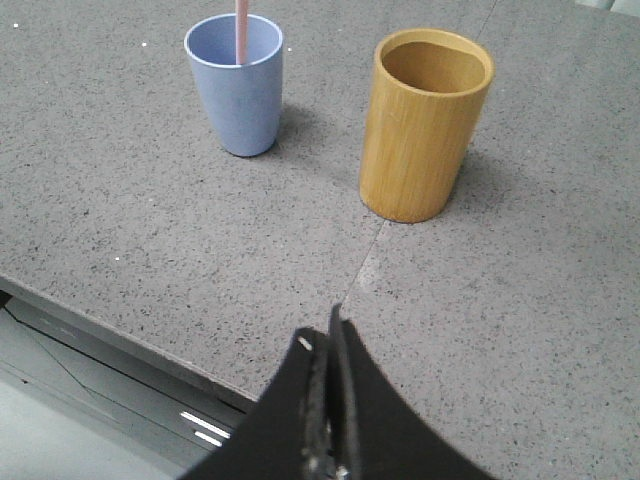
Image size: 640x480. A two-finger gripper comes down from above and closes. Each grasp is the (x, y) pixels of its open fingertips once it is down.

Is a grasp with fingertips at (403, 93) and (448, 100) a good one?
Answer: No

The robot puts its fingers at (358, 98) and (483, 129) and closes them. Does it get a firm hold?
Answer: Yes

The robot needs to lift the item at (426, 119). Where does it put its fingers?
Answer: [[365, 86], [488, 107]]

